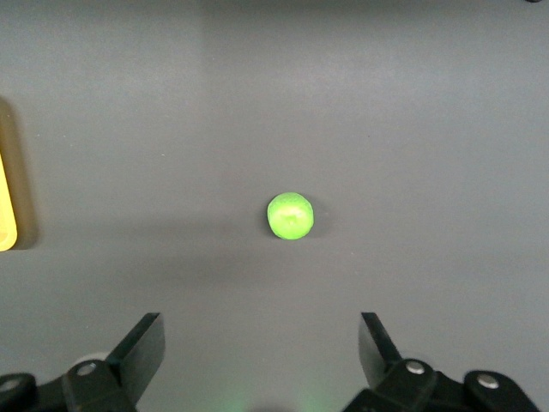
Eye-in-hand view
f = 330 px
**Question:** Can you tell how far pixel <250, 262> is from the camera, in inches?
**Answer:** Roughly 23.4 in.

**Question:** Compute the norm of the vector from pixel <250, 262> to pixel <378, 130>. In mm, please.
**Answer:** Roughly 313 mm.

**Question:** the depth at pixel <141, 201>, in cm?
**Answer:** Roughly 56.9 cm.

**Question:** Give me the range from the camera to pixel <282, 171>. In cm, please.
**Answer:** Roughly 55.6 cm.

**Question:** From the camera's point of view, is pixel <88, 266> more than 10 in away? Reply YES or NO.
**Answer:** YES.

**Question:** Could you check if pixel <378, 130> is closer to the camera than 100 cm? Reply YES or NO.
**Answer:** YES.

